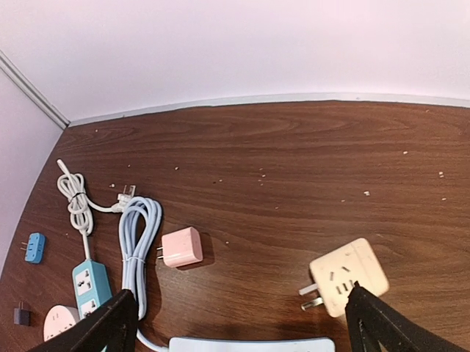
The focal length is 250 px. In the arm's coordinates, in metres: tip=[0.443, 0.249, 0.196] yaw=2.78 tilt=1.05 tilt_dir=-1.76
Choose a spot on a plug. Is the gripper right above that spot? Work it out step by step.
Plug: pixel (181, 248)
Going straight down, the gripper lands at: (293, 316)
Gap right in the image ~ -0.121 m
Gap up in the image ~ 0.083 m
Image right, in the arm's axes = (cos(yaw), sin(yaw)) = (cos(2.78), sin(2.78)) = (-0.935, 0.354)
Image up, in the arm's axes = (-sin(yaw), cos(yaw)) = (-0.354, -0.935)
Move = gap right * image right + gap up * image up = -0.121 * (-0.935, 0.354) + 0.083 * (-0.354, -0.935) = (0.084, -0.120) m
New position = tip + move = (0.443, 0.249) + (0.084, -0.120) = (0.527, 0.129) m
Length of the move = sqrt(0.084**2 + (-0.120)**2) = 0.146 m
Lined up (within 0.02 m)? 0.146 >= 0.02, so no
